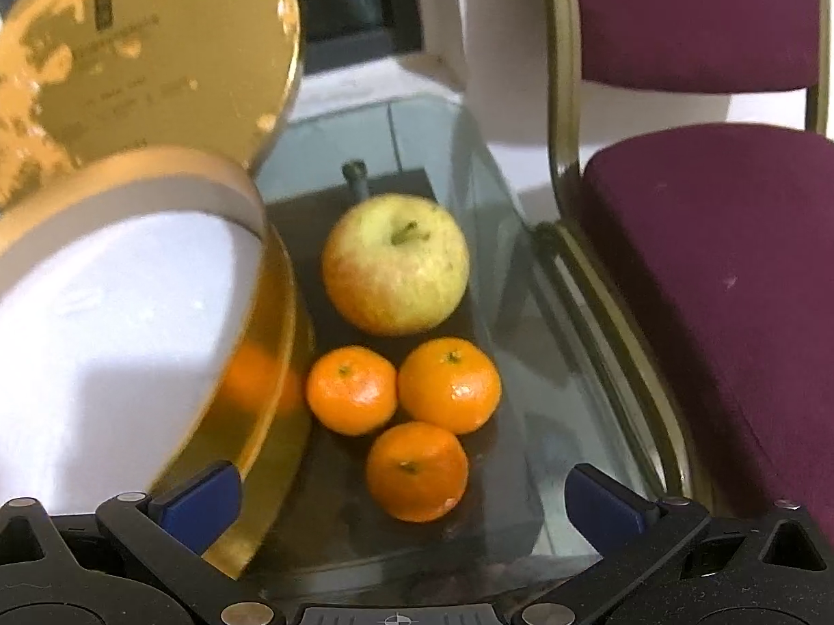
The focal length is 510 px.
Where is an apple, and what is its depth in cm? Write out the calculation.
Position in the image: (396, 264)
Endpoints: (326, 238), (470, 274)
Size in pixels = sqrt((470 - 326)^2 + (274 - 238)^2) = 148 px
Actual size: about 7.7 cm
Depth = focal length * actual size / size in pixels = 510 * 7.7 / 148 = 26.5 cm
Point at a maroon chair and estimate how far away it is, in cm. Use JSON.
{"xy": [769, 277], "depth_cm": 28.1}
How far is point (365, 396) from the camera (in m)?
0.240
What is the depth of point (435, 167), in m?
0.451
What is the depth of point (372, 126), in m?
0.496
